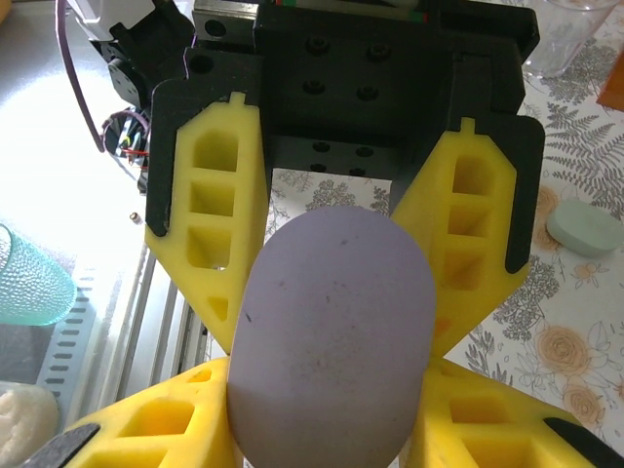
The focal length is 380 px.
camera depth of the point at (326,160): 0.141 m
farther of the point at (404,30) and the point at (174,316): the point at (174,316)
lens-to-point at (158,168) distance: 0.090 m
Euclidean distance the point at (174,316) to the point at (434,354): 0.319 m
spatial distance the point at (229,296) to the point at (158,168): 0.035 m
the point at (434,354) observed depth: 0.093 m
